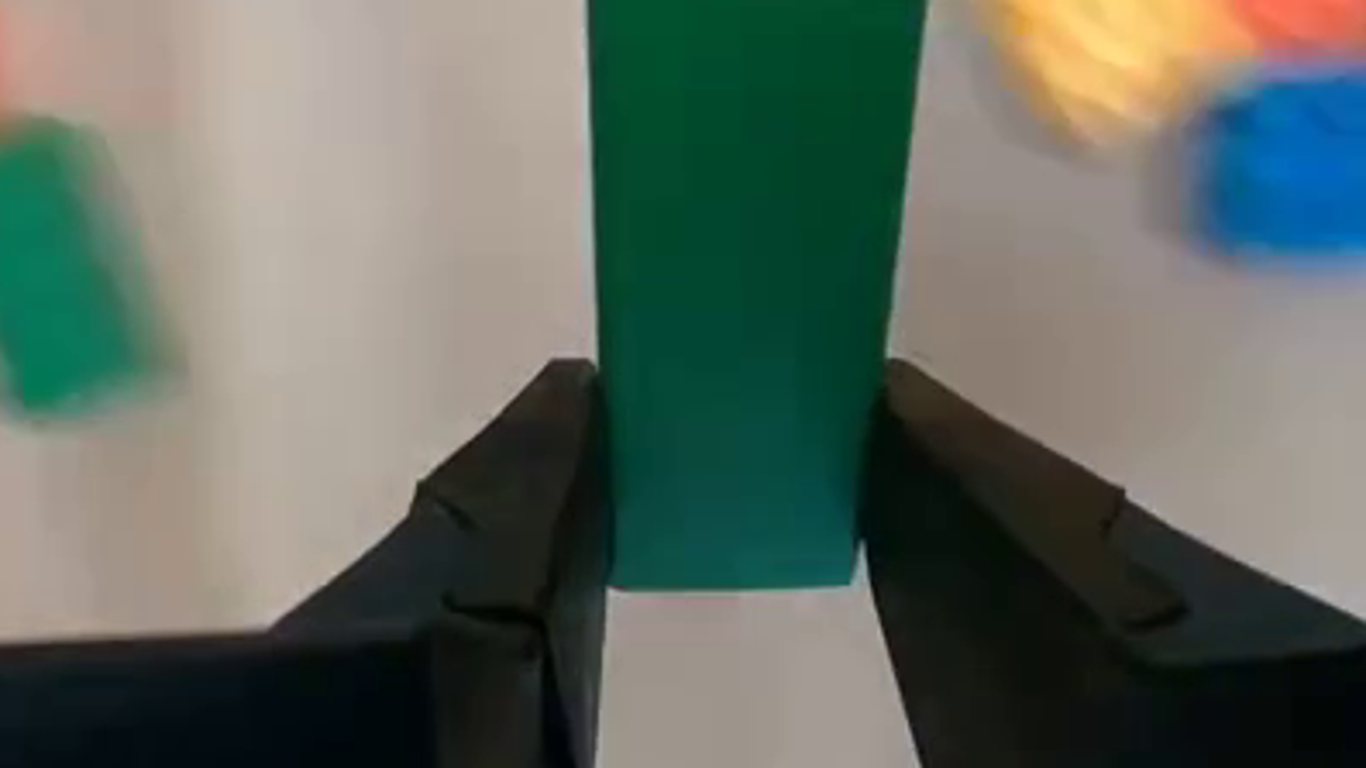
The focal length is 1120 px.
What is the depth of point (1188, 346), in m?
0.203
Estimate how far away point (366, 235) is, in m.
0.244
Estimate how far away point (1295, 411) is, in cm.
19.9
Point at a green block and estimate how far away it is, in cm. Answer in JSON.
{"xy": [36, 246], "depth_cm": 24.3}
